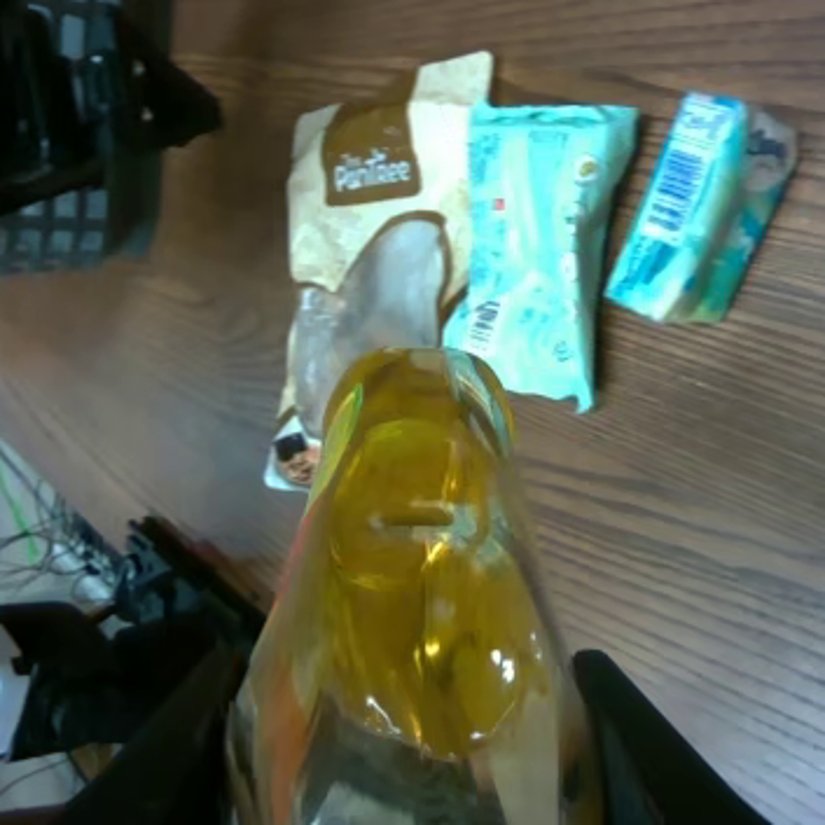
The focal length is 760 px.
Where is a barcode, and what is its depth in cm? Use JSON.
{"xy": [676, 195], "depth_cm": 25.3}
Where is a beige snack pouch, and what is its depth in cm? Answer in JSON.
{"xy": [379, 178], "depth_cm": 40.3}
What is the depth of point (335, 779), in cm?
7.5
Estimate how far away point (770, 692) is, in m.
0.295
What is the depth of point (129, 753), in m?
0.066
